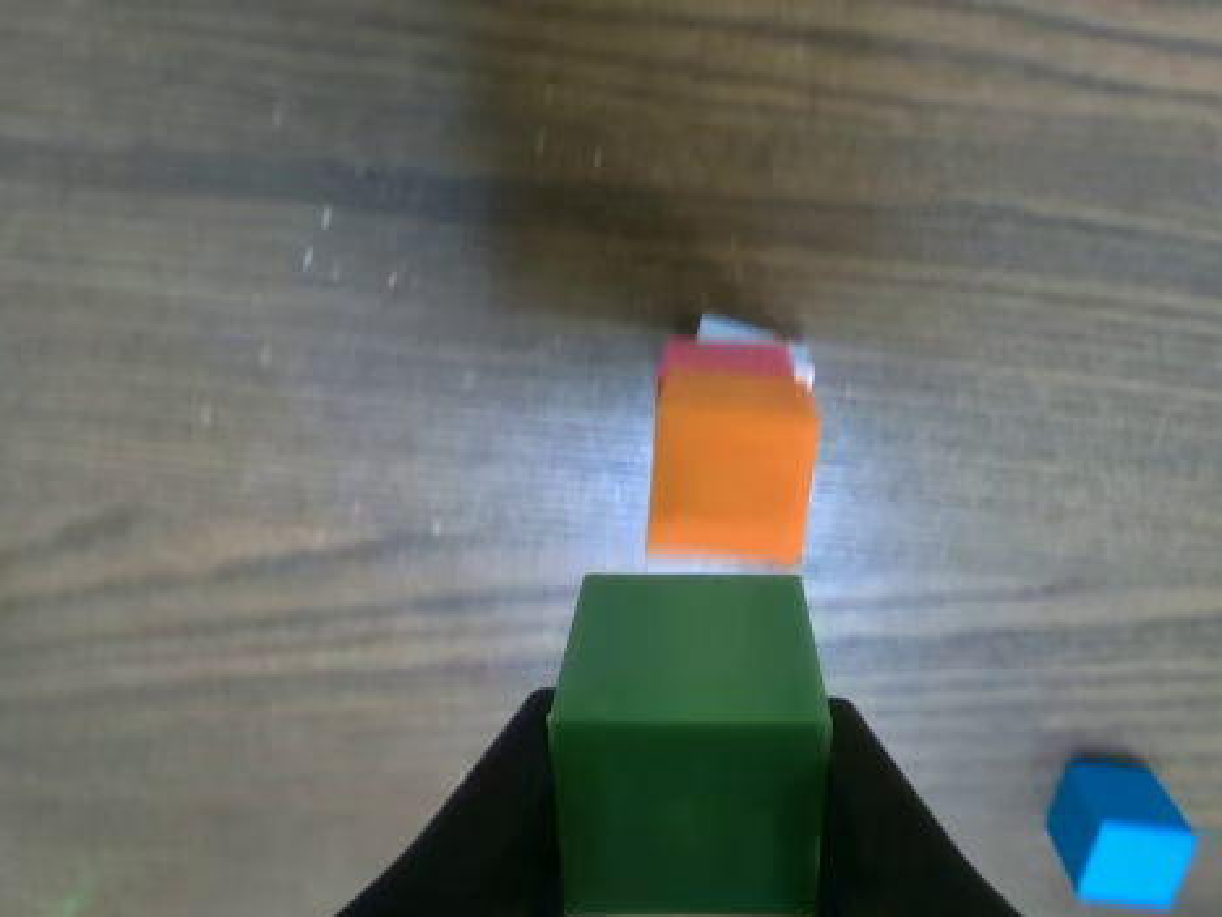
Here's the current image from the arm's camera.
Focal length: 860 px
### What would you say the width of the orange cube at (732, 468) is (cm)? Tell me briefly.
2.7 cm wide.

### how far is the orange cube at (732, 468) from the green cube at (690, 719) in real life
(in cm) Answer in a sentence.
I get 6.8 cm.

